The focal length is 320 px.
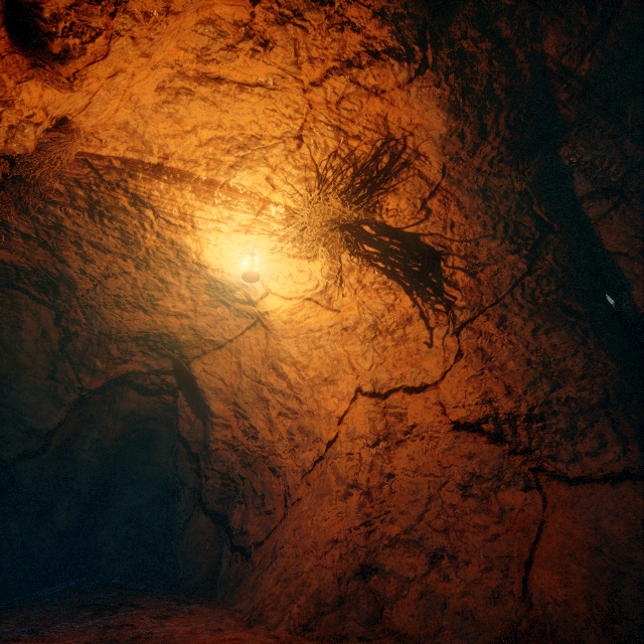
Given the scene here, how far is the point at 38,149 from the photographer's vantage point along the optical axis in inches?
121

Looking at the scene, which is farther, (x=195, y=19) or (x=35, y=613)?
(x=35, y=613)

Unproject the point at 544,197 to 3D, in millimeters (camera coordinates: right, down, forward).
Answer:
(2777, -1548, 4012)

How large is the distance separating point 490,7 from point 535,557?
461 centimetres

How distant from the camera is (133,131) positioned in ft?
12.3

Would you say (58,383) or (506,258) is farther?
(58,383)

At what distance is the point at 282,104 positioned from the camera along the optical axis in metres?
3.69

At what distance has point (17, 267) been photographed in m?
5.12

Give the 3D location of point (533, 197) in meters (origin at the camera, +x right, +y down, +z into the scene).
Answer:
(2.65, -1.56, 4.03)

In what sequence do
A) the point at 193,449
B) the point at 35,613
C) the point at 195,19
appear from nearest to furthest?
1. the point at 195,19
2. the point at 35,613
3. the point at 193,449

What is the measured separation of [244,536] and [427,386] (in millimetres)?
3667

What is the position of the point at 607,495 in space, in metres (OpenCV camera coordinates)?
(2.37, 1.44, 2.67)

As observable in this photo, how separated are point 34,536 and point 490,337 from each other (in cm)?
788

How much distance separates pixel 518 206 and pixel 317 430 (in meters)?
4.19

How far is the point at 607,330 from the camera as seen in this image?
3.46 metres

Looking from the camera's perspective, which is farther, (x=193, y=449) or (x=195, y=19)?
(x=193, y=449)

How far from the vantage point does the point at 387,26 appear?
9.30ft

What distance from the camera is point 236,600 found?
4070mm

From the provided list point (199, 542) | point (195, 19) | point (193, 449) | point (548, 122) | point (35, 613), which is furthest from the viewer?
point (193, 449)

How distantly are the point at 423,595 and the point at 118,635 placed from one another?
3.09m

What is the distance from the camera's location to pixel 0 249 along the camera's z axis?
4766mm

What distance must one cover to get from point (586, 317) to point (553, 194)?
5.33 ft

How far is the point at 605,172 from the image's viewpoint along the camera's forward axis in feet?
12.1
